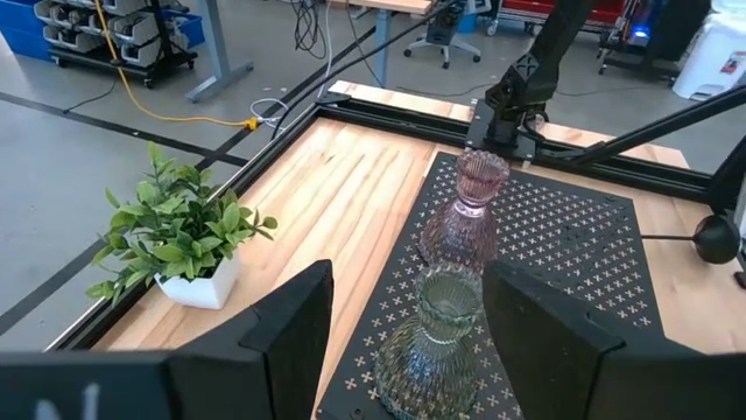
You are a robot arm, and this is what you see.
Give me the side offset to the leafy potted plant located at 175,238, measured from the fingertips. [centimeters] Digits only. Positive means right.
-19.5
Is the gripper going to be short of the leafy potted plant located at 175,238 even after moving 50 centimetres in the direction it points? (yes/no)
no
